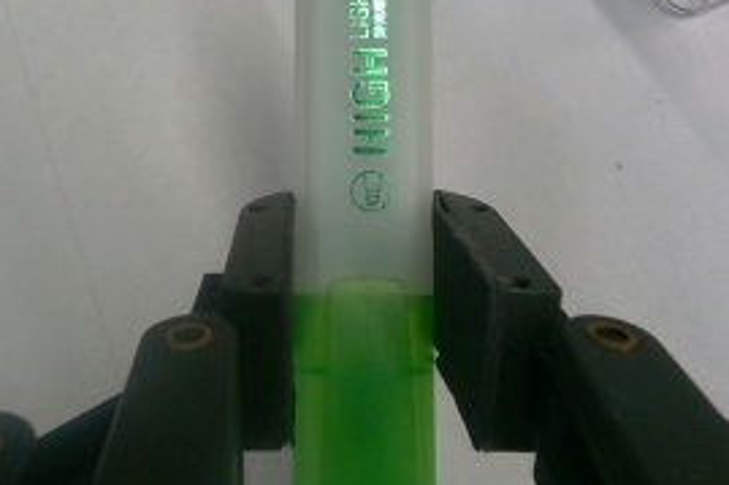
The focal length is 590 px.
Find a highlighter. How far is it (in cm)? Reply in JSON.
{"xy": [364, 405], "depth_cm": 8.0}
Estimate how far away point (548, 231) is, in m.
0.168
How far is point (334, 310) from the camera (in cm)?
8.1
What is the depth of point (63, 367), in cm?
15.9
